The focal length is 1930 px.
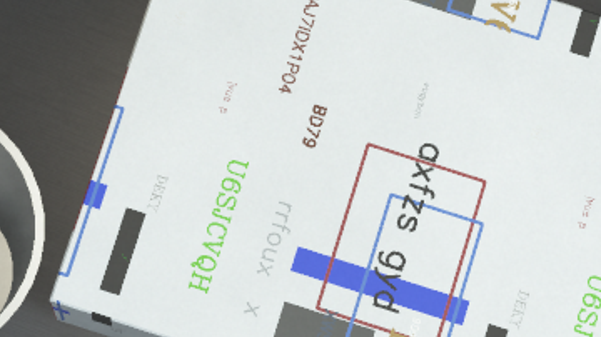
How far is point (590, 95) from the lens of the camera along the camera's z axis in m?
0.690

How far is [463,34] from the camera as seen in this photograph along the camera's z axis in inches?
27.15

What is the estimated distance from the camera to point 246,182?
2.207 ft

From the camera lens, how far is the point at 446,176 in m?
0.680

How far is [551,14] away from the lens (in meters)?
0.694

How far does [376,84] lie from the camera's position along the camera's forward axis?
68.3 centimetres

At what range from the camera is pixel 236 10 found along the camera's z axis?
68.4 cm

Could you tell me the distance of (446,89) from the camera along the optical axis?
2.249ft

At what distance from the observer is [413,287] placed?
67.1 cm
